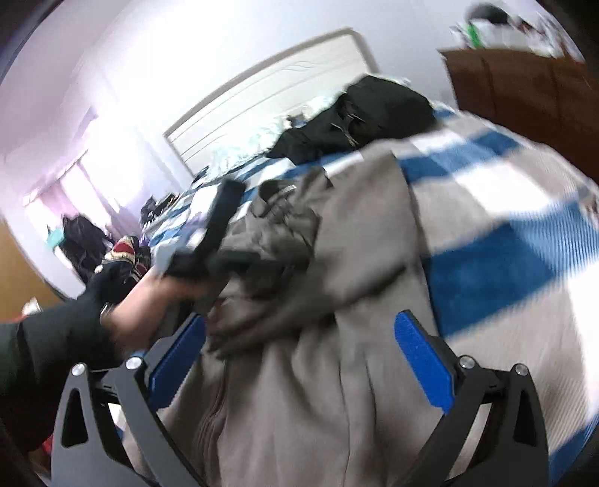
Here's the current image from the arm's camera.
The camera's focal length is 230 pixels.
Of the sweatshirt at pixel (x=356, y=262) and the white headboard at pixel (x=270, y=93), the one sitting further away is the white headboard.
Between the sweatshirt at pixel (x=356, y=262) and the spot at (x=376, y=281), the distance is 37mm.
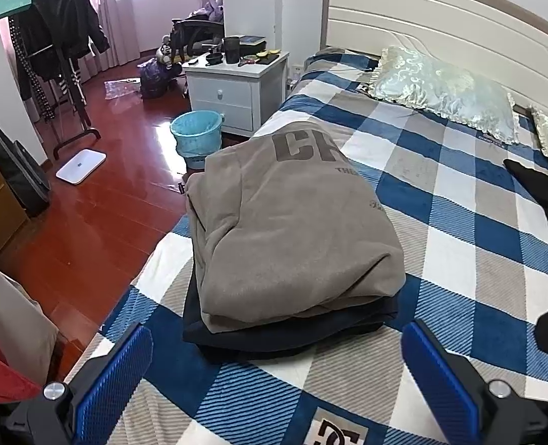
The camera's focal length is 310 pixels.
Of the white nightstand at pixel (x=235, y=88) and the checked bed at pixel (x=470, y=239), the one sitting further away is the white nightstand.
Between the coat rack at pixel (x=60, y=61) and the spot at (x=72, y=414), the distance is 2242mm.
